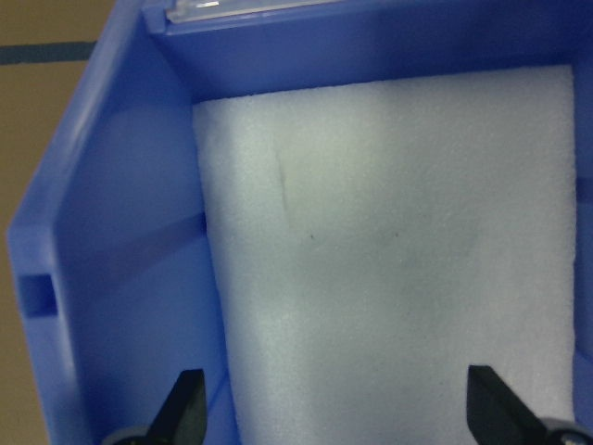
**Question:** What's the depth to the point at x=246, y=406, in mm?
**Answer:** 219 millimeters

**Question:** What's the depth to the point at x=553, y=41, in mm?
**Answer:** 182 millimeters

**Question:** What's the depth to the point at x=274, y=177, in mm?
**Answer:** 206 millimeters

**Question:** What's the depth to the point at x=439, y=210, in mm?
**Answer:** 204 millimeters

**Question:** What's the depth to the point at x=199, y=282, in mm?
**Answer:** 199 millimeters

**Question:** What's the depth to the point at x=27, y=375, in mm?
**Answer:** 256 millimeters

**Question:** how far away is the point at x=83, y=241 from the camera in this shot
Use mm.
**Answer:** 118 millimeters

